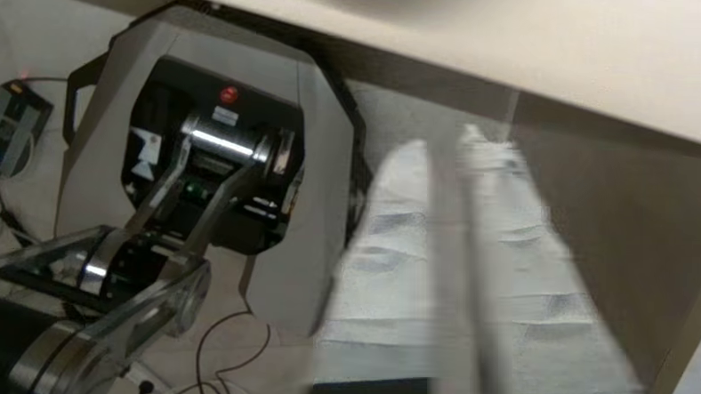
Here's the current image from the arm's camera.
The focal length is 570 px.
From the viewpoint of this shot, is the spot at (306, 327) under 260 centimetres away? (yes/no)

yes

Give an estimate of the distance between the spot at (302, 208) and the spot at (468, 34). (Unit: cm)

90.0

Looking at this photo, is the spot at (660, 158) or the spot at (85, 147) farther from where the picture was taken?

spot at (85, 147)

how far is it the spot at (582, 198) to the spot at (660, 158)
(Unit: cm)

17.5

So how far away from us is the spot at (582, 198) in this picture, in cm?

57.9

